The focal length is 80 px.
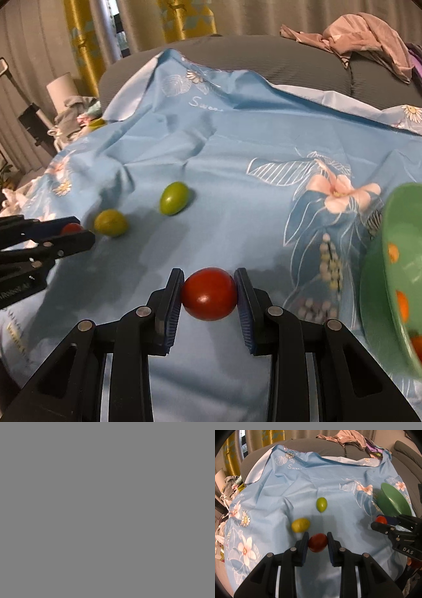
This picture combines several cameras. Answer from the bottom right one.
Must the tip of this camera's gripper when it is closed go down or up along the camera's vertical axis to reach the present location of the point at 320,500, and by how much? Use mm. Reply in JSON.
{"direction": "up", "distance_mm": 74}

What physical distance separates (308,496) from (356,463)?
0.485 m

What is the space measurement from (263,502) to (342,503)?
0.886 feet

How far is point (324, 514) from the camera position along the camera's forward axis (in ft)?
0.751

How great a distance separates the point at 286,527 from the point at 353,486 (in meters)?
0.275

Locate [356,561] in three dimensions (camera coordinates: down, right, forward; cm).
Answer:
(4.7, 3.8, 6.2)

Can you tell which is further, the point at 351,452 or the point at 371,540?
the point at 351,452

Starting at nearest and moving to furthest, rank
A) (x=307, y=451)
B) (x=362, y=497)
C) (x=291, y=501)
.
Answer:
1. (x=291, y=501)
2. (x=362, y=497)
3. (x=307, y=451)

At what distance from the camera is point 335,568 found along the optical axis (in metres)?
0.143

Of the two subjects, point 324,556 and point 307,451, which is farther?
point 307,451

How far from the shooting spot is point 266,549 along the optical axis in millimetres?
154

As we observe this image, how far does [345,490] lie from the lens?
0.273 m

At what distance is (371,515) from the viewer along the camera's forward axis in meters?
0.224

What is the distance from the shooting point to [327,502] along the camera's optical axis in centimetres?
25.6

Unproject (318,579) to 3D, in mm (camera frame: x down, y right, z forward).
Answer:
(138, -1, 125)

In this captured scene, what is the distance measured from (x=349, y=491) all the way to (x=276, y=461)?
0.406m

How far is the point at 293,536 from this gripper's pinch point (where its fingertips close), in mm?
72

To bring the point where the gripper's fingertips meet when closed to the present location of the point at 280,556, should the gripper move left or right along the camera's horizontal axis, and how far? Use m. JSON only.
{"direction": "left", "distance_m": 0.040}

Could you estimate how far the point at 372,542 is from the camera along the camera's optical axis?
6.97 inches

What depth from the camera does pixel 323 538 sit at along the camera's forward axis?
4.09 inches

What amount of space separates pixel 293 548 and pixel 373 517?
0.254 meters

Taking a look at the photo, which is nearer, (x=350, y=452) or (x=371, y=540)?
(x=371, y=540)

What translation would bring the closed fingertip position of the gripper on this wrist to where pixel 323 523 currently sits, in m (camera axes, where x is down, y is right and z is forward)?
(-0.012, 0.013, 0.082)

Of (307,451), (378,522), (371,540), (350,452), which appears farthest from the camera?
(350,452)

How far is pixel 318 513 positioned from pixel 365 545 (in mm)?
163

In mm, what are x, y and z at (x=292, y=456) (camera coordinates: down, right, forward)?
(-332, -150, 343)

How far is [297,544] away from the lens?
8.8 centimetres
